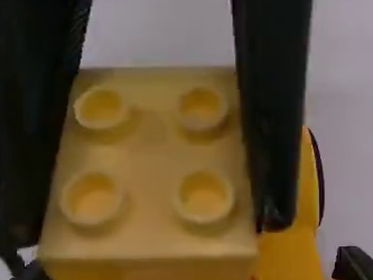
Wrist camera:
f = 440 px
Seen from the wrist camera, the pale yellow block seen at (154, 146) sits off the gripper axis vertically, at 1.4 inches up.
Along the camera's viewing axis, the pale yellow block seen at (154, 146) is 2.9 inches out.
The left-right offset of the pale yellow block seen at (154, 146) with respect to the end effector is 0.4 inches to the left.
